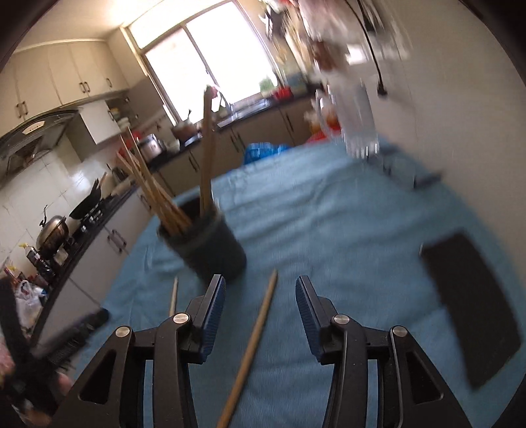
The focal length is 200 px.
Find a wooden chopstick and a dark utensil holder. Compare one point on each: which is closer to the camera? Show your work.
Wooden chopstick: at (252, 348), depth ≈ 17.3 cm
Dark utensil holder: at (209, 247), depth ≈ 21.9 cm
Comparison: 17.3 < 21.9
Answer: wooden chopstick
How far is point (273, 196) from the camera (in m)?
0.38
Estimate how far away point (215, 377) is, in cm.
16.1
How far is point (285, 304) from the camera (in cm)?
20.3
